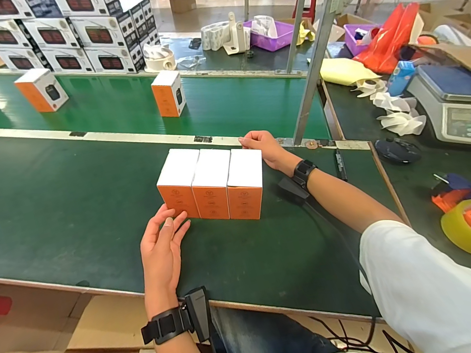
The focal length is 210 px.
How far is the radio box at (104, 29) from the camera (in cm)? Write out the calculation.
Opposite edges: (77, 33), (136, 29)
True size: about 24.0 cm
Size in the image = sqrt((136 - 77)^2 + (33 - 29)^2) = 59 px
Distance = focal length * true size / size in the image = 210 * 24.0 / 59 = 85.4 cm
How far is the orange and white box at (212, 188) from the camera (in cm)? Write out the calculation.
Opposite edges: (210, 149), (210, 218)
True size: about 14.6 cm
Size in the image = 218 - 149 = 69 px
Distance = focal length * true size / size in the image = 210 * 14.6 / 69 = 44.4 cm
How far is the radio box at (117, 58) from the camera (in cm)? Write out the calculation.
Opposite edges: (89, 60), (143, 57)
True size: about 23.8 cm
Size in the image = sqrt((143 - 89)^2 + (60 - 57)^2) = 54 px
Distance = focal length * true size / size in the image = 210 * 23.8 / 54 = 92.6 cm
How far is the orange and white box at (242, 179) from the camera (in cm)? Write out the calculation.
Opposite edges: (244, 149), (244, 219)
True size: about 14.6 cm
Size in the image = 219 - 149 = 70 px
Distance = focal length * true size / size in the image = 210 * 14.6 / 70 = 43.8 cm
